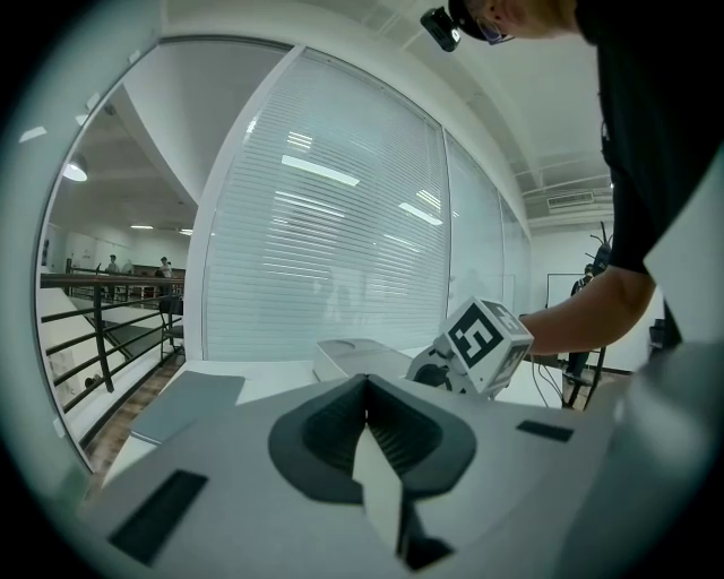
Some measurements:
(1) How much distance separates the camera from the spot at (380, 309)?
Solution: Approx. 671 mm
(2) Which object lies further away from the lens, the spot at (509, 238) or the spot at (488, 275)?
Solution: The spot at (509, 238)
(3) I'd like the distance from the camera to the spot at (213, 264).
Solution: Approx. 385 mm
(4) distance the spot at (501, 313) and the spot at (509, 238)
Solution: Approx. 2209 mm
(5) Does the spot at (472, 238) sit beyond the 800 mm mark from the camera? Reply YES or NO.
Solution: YES
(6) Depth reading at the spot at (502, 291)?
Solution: Approx. 1426 mm
